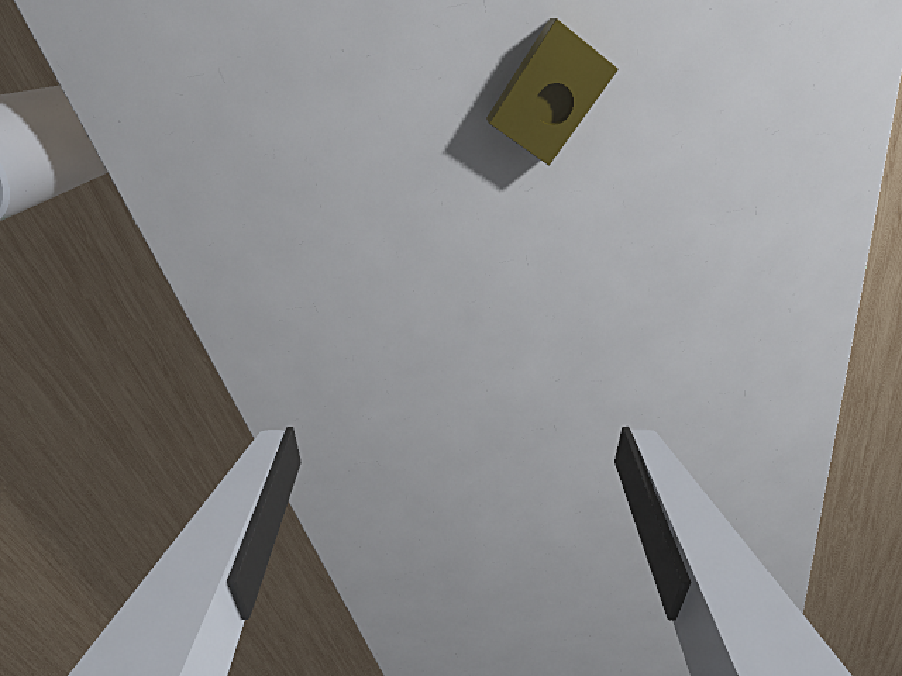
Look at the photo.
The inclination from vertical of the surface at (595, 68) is 90 deg.
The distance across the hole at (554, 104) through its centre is 1.1 inches.
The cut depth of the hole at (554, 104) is 0.4 inches.
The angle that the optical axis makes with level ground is 60 deg.
